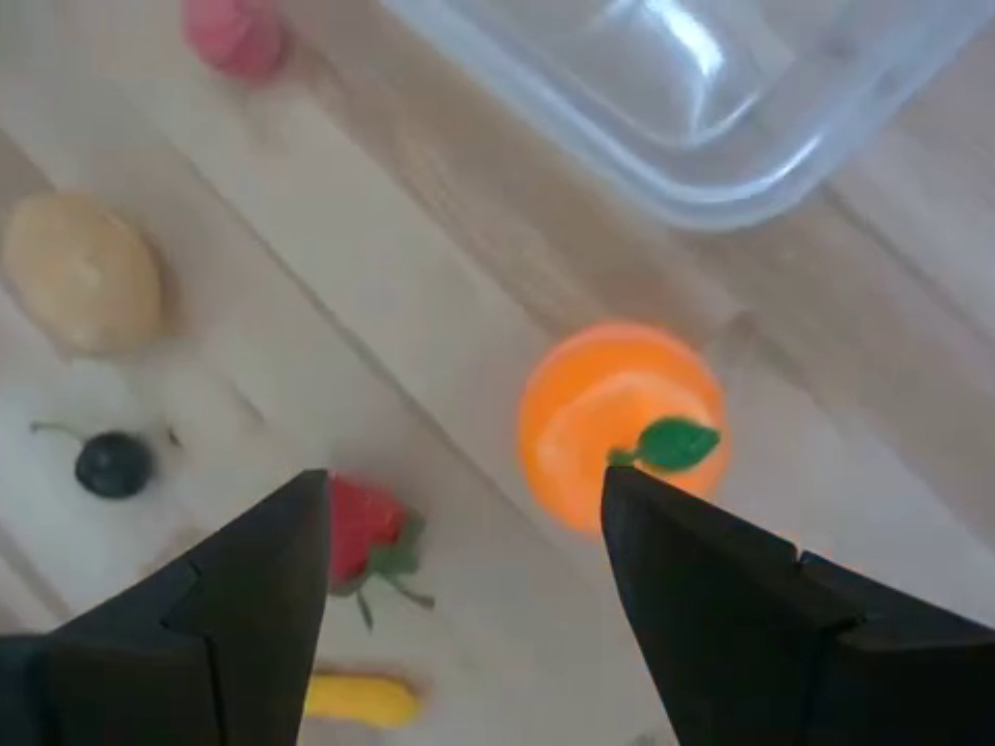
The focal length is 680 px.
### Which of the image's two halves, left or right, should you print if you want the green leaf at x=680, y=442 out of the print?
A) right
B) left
B)

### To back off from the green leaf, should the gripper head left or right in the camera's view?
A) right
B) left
B)

